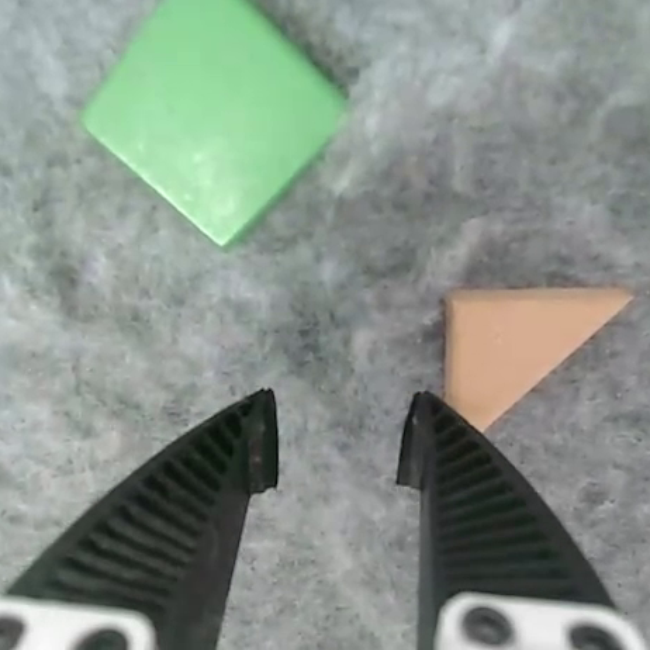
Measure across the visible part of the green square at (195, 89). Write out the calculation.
Physical size ≈ 3.5 cm
Edge pixels: (134, 35), (294, 177)
Size in the image = √((294 - 134)² + (177 - 35)²) = 214 px
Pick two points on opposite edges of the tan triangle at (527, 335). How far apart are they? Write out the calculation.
Physical size ≈ 2.1 cm
Edge pixels: (487, 289), (555, 367)
Size in the image = √((555 - 487)² + (367 - 289)²) = 103 px
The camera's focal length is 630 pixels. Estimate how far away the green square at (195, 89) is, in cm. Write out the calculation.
Distance = focal length × physical size / size in the image = 630 × 3.5 / 214 = 10.3 cm
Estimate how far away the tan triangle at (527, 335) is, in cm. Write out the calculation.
Distance = focal length × physical size / size in the image = 630 × 2.1 / 103 = 12.8 cm
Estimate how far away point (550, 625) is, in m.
0.07
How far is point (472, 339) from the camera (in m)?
0.12
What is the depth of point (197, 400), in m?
0.14
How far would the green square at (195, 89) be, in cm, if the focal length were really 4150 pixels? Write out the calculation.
Distance = focal length × physical size / size in the image = 4150 × 3.5 / 214 = 67.9 cm
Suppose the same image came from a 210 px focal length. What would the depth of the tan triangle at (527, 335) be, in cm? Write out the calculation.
Distance = focal length × physical size / size in the image = 210 × 2.1 / 103 = 4.3 cm
